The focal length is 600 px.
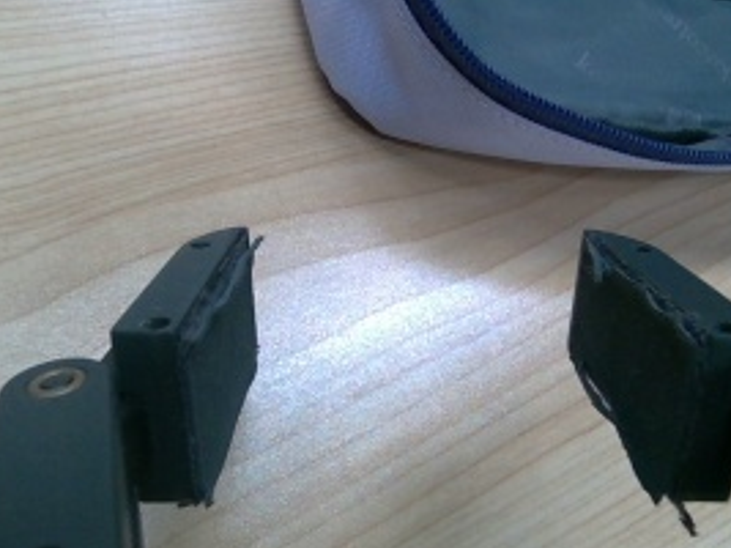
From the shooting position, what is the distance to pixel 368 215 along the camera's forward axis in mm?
148

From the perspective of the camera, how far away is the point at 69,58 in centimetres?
14.7

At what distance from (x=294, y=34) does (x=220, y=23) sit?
21 mm

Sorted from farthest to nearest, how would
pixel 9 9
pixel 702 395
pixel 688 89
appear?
1. pixel 688 89
2. pixel 9 9
3. pixel 702 395

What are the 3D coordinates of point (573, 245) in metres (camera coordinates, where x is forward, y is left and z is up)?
(0.161, -0.057, 0.008)

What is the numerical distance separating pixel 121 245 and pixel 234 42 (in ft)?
0.23

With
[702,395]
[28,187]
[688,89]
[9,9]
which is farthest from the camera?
[688,89]

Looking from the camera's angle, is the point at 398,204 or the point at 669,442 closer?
the point at 669,442

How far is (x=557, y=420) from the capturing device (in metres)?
0.13

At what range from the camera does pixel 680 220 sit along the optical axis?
177mm

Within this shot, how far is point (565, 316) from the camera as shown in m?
0.15

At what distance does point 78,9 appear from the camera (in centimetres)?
15.5

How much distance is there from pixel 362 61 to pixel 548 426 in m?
0.10

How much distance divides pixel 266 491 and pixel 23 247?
6.9cm

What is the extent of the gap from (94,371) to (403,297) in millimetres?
82

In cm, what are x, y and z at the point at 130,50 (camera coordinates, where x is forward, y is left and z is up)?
(15.3, 6.0, 5.7)

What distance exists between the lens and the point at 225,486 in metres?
0.11

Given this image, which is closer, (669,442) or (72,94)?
(669,442)

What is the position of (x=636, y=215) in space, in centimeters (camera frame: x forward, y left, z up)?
(17.3, -8.0, 1.7)

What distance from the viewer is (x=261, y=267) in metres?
0.13

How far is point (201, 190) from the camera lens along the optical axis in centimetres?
13.9

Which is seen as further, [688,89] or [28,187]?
[688,89]

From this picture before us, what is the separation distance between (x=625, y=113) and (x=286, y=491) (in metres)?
0.15
